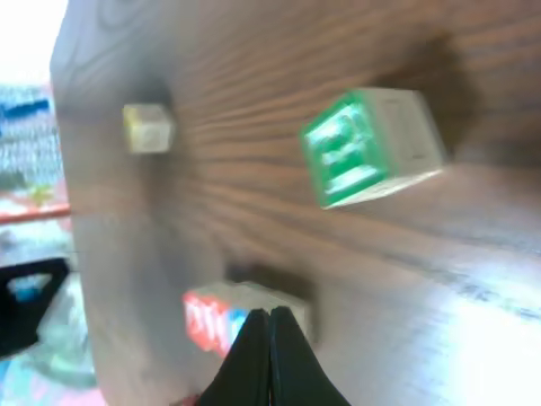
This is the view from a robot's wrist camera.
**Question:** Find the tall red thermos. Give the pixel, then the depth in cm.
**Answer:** I'd need a view that shows the tall red thermos, and this one doesn't.

**Question:** distance from camera to the green block? Round it.
**Answer:** 11 centimeters

